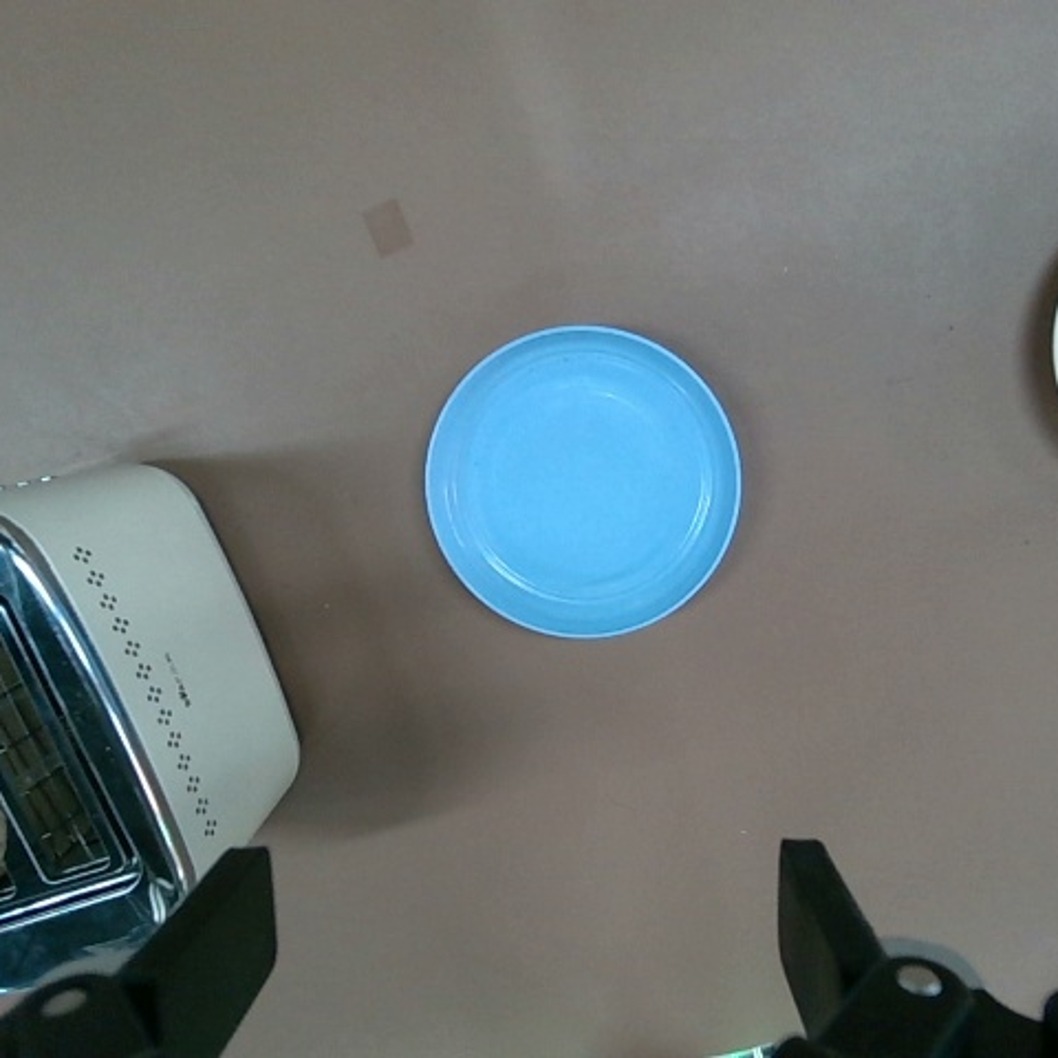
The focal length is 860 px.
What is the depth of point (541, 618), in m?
0.563
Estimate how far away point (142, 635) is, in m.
0.445
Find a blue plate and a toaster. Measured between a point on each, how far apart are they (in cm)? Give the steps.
Blue plate: pixel (580, 483), depth ≈ 55.2 cm
Toaster: pixel (142, 640), depth ≈ 44.4 cm
Offset in the image plane ≈ 24.5 cm
Depth offset = 55.2 − 44.4 = 10.8 cm
Straight-line distance = √(offset in the image plane² + depth offset²) = √(24.5² + 10.8²) = 26.8 cm
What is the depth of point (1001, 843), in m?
0.609
